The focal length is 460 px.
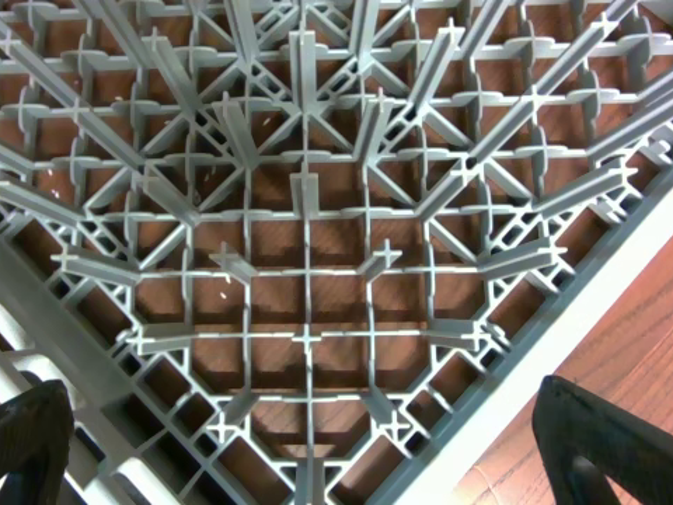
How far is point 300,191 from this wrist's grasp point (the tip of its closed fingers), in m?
0.16

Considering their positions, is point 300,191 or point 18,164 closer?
point 300,191

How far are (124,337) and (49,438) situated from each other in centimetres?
20.1

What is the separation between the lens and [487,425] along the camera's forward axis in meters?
0.26

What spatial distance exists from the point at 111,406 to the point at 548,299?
0.880 ft

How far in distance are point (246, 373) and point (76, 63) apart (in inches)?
9.29

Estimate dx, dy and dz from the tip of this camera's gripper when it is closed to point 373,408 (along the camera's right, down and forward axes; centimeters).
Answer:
(2.7, 4.9, 15.1)

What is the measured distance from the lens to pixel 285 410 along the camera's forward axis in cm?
28.6

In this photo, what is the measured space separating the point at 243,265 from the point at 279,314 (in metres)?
0.06

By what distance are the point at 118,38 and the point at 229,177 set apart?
0.353ft

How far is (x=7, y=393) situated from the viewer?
18.4 centimetres

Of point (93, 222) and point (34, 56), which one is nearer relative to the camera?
point (34, 56)

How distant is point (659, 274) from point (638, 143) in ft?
0.28

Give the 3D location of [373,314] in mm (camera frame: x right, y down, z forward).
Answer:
(23, 40, 296)

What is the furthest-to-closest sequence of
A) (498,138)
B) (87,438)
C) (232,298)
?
(232,298), (498,138), (87,438)

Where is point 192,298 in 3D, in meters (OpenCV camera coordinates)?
(-0.094, 0.030, 0.290)

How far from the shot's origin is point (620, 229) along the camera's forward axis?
0.29 meters

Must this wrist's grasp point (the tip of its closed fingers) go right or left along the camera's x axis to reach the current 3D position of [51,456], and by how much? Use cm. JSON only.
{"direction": "left", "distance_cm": 4.7}

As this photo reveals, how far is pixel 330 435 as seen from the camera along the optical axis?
11.25 inches

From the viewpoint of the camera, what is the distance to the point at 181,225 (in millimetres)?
282

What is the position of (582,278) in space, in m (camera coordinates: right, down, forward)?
(0.149, 0.016, 0.287)

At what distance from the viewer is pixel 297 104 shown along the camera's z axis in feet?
0.97

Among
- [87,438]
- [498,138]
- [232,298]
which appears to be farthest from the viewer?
[232,298]

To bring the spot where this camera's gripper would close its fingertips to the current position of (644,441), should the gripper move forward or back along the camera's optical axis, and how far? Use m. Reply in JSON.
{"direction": "back", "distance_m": 0.023}

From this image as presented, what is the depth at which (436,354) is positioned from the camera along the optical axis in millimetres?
290

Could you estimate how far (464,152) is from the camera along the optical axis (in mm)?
300

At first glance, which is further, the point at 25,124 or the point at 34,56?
the point at 25,124
